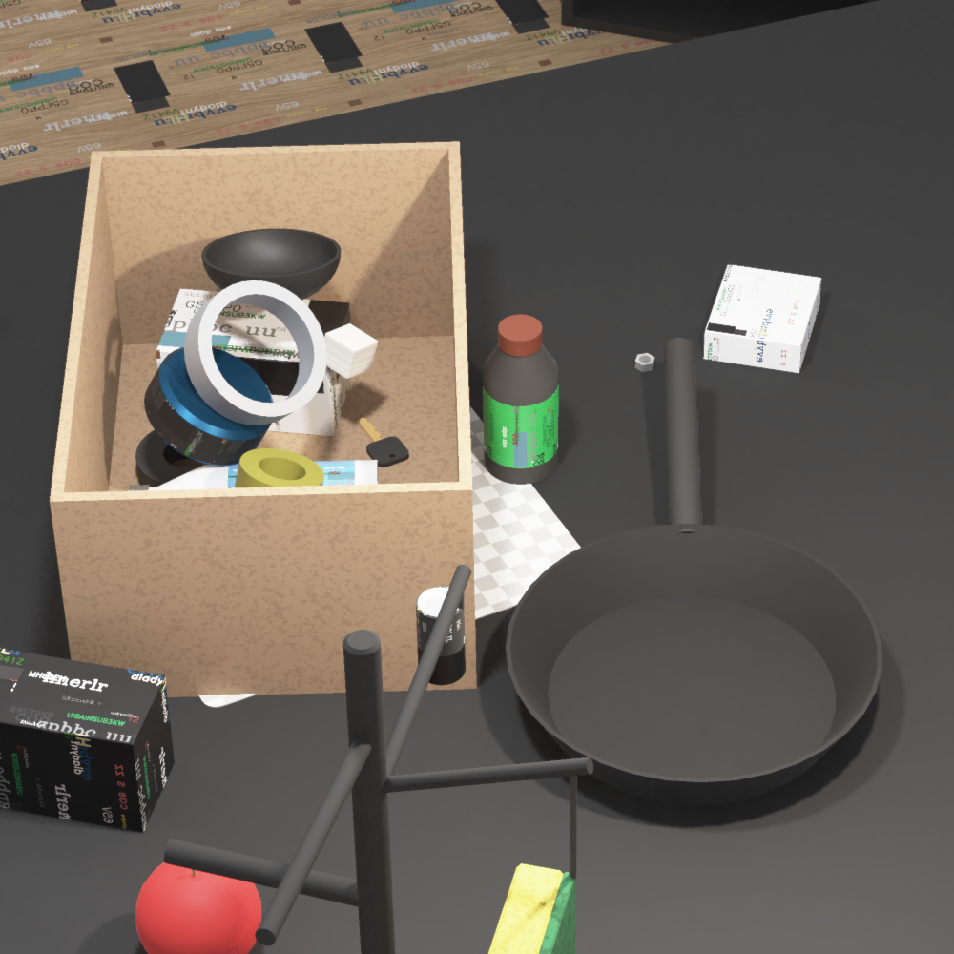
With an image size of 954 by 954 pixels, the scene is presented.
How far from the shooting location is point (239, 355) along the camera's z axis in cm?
221.3

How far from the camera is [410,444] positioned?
2.238 meters

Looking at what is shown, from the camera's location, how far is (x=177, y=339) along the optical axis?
2228mm

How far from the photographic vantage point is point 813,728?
2013 mm

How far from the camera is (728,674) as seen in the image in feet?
6.732

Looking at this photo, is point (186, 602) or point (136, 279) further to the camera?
point (136, 279)

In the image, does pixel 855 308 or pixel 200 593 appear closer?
pixel 200 593

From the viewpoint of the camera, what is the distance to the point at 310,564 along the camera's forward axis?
6.489 ft

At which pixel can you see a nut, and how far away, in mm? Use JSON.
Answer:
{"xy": [645, 362], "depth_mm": 2299}

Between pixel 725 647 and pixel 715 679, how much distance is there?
32 millimetres

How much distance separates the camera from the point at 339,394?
2.251 meters

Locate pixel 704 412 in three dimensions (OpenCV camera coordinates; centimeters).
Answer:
(16.3, -4.6, 226.5)

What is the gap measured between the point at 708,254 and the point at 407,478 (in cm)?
34.8

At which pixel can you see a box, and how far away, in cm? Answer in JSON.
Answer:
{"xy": [762, 319], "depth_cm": 230.5}

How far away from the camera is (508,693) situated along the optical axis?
6.718 feet

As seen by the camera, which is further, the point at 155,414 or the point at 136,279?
the point at 136,279

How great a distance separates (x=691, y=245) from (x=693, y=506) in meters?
0.364

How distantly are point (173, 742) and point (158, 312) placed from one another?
416mm

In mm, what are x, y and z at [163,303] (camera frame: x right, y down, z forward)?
(-229, -127, 2308)
